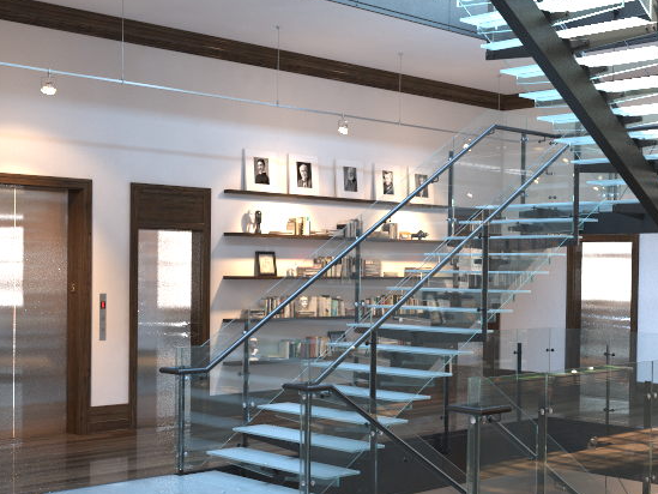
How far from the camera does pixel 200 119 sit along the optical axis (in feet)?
40.0

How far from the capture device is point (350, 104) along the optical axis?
549 inches

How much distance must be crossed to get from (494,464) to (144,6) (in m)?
6.14

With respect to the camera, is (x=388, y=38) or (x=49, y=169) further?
(x=388, y=38)

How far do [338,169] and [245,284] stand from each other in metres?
2.13

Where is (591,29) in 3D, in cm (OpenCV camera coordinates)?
(210, -174, 871)

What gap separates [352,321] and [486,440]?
378 centimetres

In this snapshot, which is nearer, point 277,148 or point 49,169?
point 49,169

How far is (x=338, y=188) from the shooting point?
44.9 feet

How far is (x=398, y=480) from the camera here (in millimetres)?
8634

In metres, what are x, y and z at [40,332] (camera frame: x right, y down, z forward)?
(-3.03, 0.90, 10.99)

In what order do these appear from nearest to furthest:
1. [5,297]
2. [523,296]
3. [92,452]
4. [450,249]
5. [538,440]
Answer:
[538,440] → [450,249] → [92,452] → [5,297] → [523,296]

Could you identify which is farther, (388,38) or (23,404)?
(388,38)

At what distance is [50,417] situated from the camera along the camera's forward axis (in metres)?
11.1

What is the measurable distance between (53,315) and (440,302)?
4.35m

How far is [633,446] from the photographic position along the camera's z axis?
322 inches

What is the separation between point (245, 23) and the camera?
1145 cm

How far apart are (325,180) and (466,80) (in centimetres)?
274

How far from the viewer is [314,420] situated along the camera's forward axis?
7955 mm

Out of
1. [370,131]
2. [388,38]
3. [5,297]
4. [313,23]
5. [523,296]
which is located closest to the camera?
[5,297]

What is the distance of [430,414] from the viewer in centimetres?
1150

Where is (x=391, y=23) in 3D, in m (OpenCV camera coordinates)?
(0.66, -2.37, 11.45)

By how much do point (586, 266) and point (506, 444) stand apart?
29.1 ft
